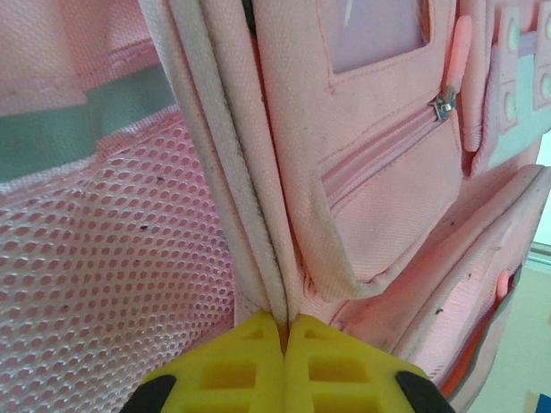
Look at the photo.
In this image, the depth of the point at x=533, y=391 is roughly 56.4 centimetres.
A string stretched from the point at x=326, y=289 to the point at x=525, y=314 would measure 71.3 centimetres.
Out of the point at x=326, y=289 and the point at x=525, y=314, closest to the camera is the point at x=326, y=289.
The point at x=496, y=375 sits 59.6 centimetres from the camera.
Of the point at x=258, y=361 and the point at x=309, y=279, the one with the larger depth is the point at x=309, y=279.
